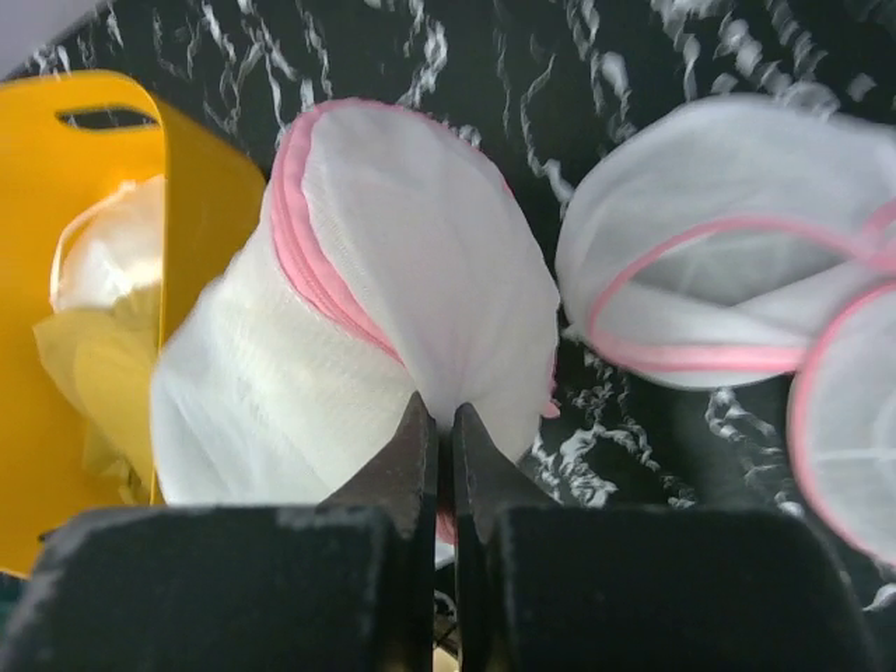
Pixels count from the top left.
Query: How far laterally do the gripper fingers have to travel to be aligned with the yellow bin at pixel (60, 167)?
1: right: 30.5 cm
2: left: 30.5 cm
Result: 2
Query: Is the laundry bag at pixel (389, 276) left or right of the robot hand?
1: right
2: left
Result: 2
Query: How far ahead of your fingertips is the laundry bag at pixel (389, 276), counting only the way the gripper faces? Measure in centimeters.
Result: 2.6 cm
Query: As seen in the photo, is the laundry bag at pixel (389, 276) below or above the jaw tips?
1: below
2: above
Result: 2
